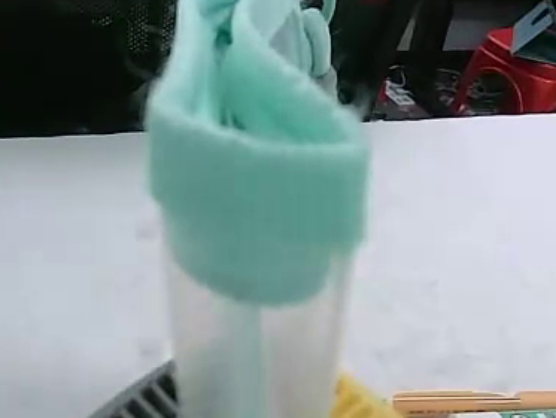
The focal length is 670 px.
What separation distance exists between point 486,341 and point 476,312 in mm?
20

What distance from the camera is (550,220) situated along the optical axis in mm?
432

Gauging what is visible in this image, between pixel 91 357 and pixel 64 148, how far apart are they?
0.623 ft

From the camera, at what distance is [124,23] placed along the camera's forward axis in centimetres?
60.5

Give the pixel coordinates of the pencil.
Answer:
(513,402)

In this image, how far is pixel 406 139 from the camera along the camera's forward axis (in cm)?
49.7

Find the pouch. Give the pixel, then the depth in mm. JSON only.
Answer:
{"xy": [252, 203], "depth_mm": 103}

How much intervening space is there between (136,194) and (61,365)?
13.7 centimetres

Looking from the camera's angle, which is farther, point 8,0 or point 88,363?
point 8,0

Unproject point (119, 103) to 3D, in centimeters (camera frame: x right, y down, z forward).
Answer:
(-15.4, -10.3, 65.9)

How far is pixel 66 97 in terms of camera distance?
2.101ft

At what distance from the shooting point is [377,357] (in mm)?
330

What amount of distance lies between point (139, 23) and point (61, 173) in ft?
0.735

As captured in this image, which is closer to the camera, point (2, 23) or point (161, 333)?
point (161, 333)

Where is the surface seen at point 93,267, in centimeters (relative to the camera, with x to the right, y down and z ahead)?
(-10.1, 3.2, 37.0)

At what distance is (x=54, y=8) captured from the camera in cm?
58.2

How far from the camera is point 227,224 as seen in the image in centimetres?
10.5

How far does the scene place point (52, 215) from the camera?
0.404 meters

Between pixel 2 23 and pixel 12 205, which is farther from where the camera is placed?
pixel 2 23
